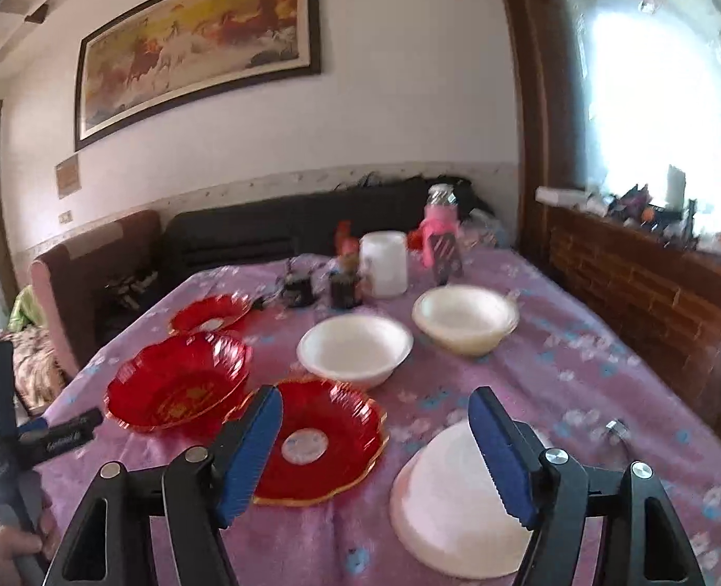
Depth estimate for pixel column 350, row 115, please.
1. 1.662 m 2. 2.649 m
1.
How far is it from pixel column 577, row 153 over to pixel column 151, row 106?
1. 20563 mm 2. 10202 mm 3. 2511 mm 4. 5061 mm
3.
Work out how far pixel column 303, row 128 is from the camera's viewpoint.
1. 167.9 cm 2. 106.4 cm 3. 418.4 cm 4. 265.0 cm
1.
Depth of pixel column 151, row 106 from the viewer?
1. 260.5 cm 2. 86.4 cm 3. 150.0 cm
3.
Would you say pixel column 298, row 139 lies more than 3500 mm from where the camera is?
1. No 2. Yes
1.
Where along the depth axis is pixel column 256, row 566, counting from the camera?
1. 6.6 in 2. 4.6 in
1.
